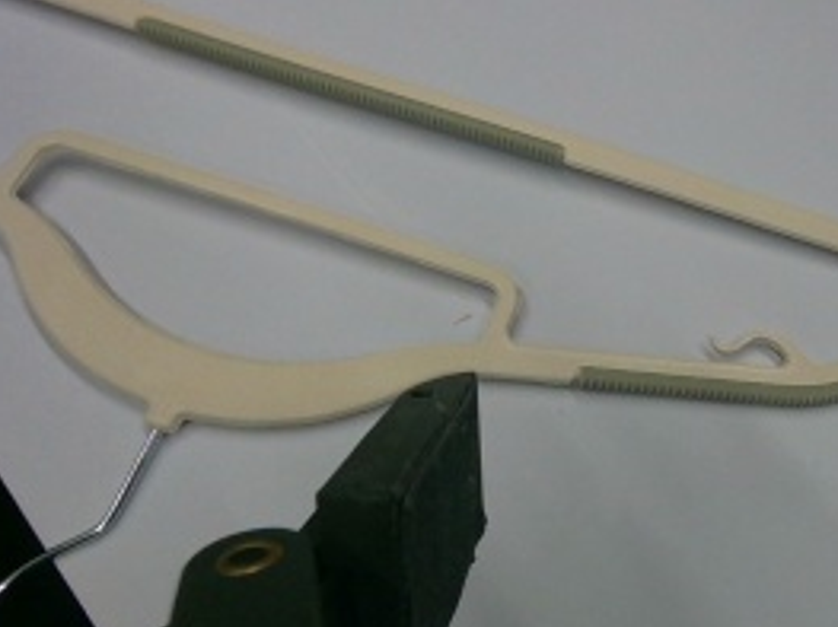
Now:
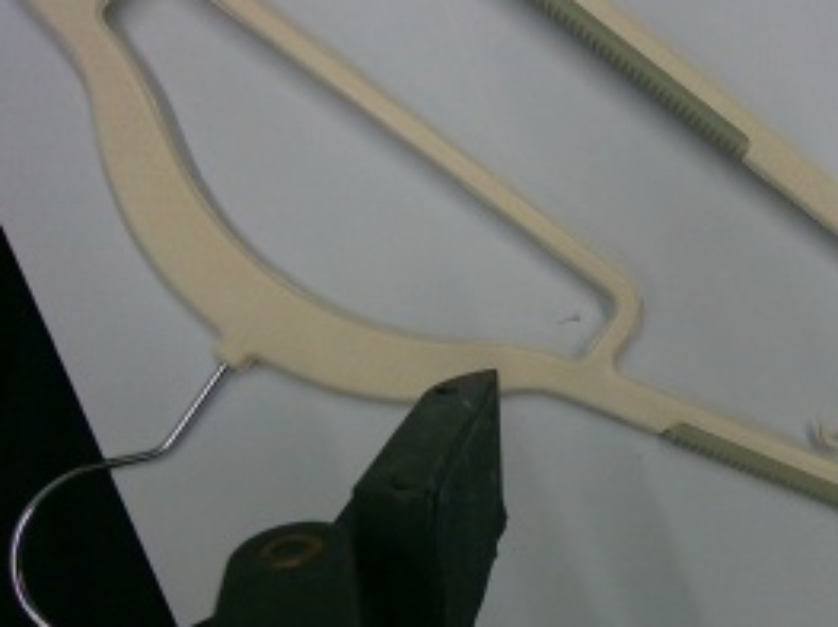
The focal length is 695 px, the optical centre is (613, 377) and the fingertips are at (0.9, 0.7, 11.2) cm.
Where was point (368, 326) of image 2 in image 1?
[284, 365]
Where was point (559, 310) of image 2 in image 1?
[452, 313]
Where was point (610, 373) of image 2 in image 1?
[507, 347]
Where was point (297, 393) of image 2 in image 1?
[230, 441]
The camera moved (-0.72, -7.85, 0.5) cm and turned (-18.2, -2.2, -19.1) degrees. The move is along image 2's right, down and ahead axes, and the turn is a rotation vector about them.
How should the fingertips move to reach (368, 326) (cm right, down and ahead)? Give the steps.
Same point in image 1: (284, 365)
Lens distortion: small
With the camera's turn undone = (284, 365) rotated by (18.2, 2.2, 19.1) degrees = (351, 28)
Disparity in y = 28 − 326 = -298 px
Pixels from centre = 28 − 377 = -349 px
Depth = (focal length × move down − pixels from centre × move ahead) / disparity = (695 × (-7.85) − (-349) × 0.5) / (-298) = (-5455.75 − (-174.5)) / (-298) = -5281.25 / (-298) = 17.7 cm
Right of the camera = (x − centre x) × depth / focal length = (368 − 613) × 17.7 / 695 = -6.2 cm
Down from the camera = (y − centre y) × depth / focal length = (326 − 377) × 17.7 / 695 = -1.3 cm
From the fingertips = (right, down, depth) − fingertips = (-6.2, -1.3, 17.7) − (0.9, 0.7, 11.2) = (-7.1, -2.0, 6.5) cm
Between the fingers? no
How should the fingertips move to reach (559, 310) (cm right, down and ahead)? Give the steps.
Same point in image 1: (452, 313)
Lens distortion: small
With the camera's turn undone = (452, 313) rotated by (18.2, 2.2, 19.1) degrees = (537, 30)
Disparity in y = 30 − 310 = -280 px
Pixels from centre = 30 − 377 = -347 px
Depth = (focal length × move down − pixels from centre × move ahead) / disparity = (695 × (-7.85) − (-347) × 0.5) / (-280) = (-5455.75 − (-173.5)) / (-280) = -5282.25 / (-280) = 18.9 cm
Right of the camera = (x − centre x) × depth / focal length = (559 − 613) × 18.9 / 695 = -1.5 cm
Down from the camera = (y − centre y) × depth / focal length = (310 − 377) × 18.9 / 695 = -1.8 cm
From the fingertips = (right, down, depth) − fingertips = (-1.5, -1.8, 18.9) − (0.9, 0.7, 11.2) = (-2.4, -2.5, 7.7) cm
Between the fingers? no
